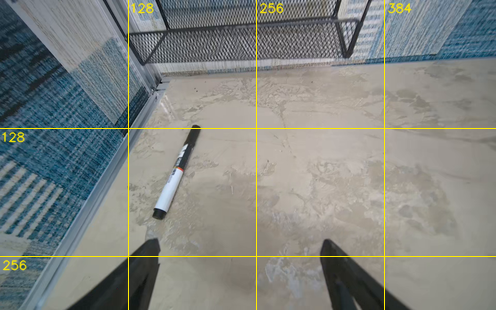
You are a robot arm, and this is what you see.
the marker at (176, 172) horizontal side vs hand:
left
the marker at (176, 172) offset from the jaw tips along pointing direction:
0.14 metres
